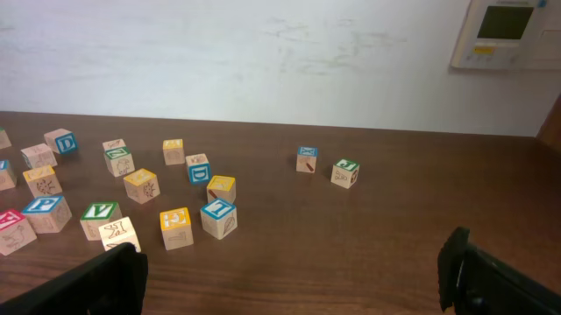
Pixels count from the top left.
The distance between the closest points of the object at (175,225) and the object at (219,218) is 0.013 m.
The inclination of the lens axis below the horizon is 29°.
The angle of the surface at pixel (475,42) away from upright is 1°.
